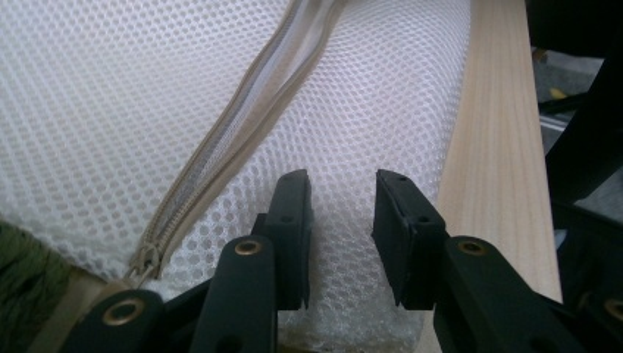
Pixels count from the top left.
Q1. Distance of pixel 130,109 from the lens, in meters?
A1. 0.111

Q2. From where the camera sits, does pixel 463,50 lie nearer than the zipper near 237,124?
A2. no

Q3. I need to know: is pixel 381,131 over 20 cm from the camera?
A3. no

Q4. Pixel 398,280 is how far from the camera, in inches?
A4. 3.0

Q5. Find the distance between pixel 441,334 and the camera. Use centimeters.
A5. 6.9

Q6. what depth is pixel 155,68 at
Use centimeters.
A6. 13.1

